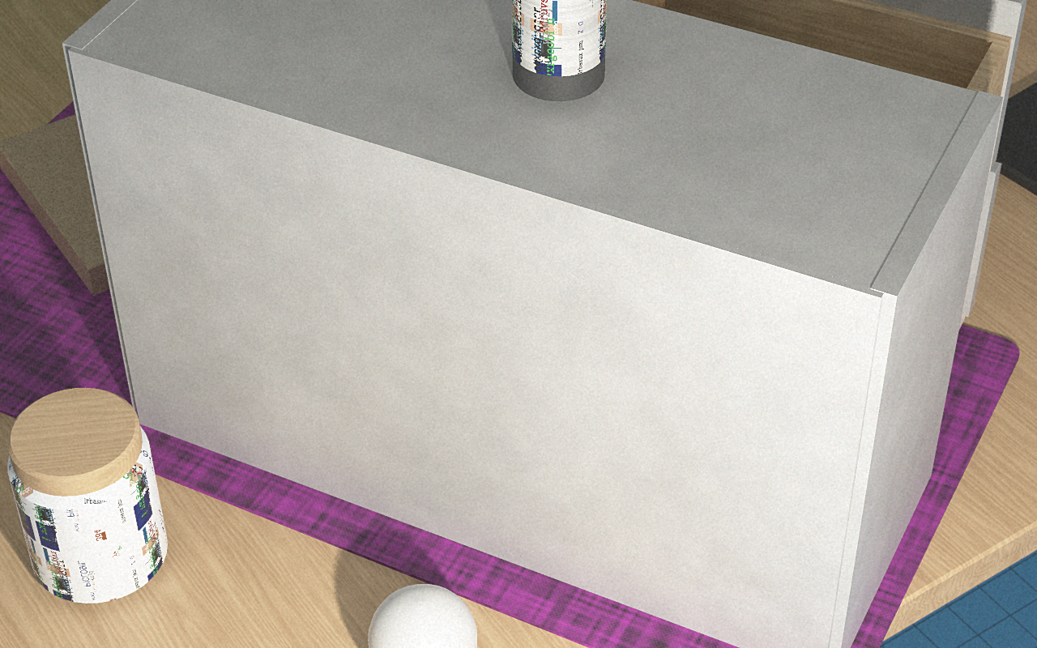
<question>Can you tell me which is farther away, the spot at pixel column 692, row 473 or the spot at pixel column 691, row 12?</question>
<answer>The spot at pixel column 691, row 12</answer>
<question>Is the jar at column 87, row 495 or is the spot at pixel column 102, row 287 the farther one from the camera?</question>
<answer>The spot at pixel column 102, row 287</answer>
<question>I want to know how far the spot at pixel column 442, row 520 is from the camera.</question>
<answer>About 112.6 cm</answer>
